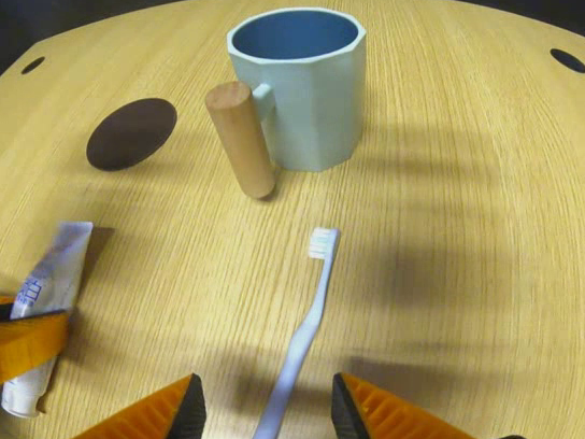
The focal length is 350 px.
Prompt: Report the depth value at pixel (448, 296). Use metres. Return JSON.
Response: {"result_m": 0.201}

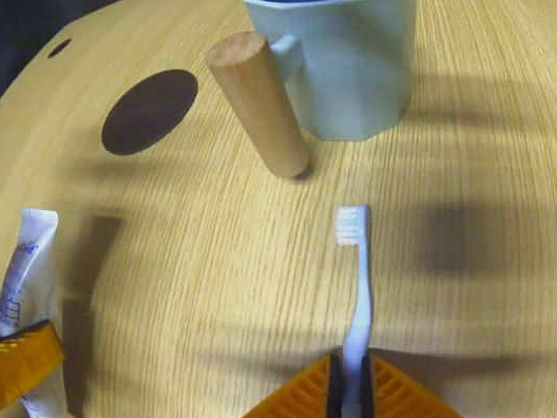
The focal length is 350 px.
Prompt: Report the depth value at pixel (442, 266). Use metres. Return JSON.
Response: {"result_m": 0.160}

